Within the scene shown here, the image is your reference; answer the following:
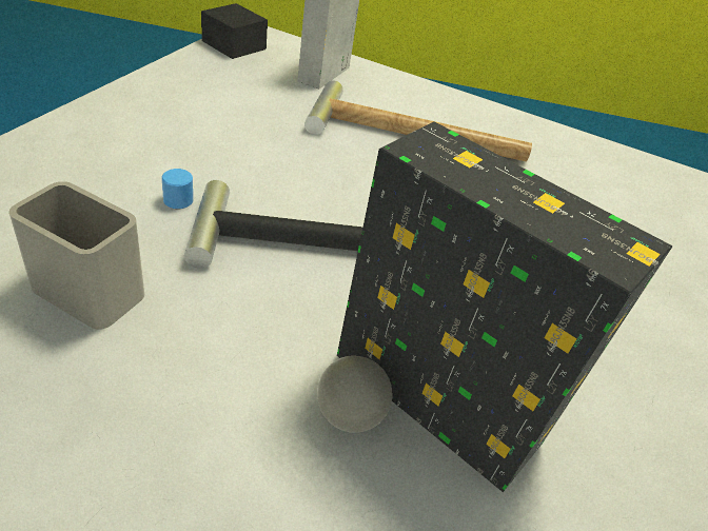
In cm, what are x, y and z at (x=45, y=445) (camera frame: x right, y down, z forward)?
(-21.9, 12.8, 41.9)

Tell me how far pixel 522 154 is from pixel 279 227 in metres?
0.362

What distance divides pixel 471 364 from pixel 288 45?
73.2 cm

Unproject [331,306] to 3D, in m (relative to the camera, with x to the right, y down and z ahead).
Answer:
(-0.021, 0.038, 0.564)

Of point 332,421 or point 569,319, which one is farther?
point 332,421

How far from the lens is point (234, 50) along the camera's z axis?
910 mm

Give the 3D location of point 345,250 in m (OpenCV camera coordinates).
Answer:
(-0.009, -0.016, 0.625)

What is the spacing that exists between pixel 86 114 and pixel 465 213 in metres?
0.578

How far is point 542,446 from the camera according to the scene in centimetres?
48.6

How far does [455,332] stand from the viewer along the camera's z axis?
0.410 meters

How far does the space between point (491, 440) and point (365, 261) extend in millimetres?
154

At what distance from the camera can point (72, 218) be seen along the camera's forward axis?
1.723ft

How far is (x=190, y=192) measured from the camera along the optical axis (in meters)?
0.630

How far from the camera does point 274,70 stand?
2.984 ft

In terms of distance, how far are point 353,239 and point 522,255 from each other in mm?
278

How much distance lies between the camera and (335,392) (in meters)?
0.436

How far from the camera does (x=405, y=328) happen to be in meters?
0.443

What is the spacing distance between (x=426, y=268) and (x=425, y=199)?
49mm

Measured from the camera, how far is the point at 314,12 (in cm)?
81.7
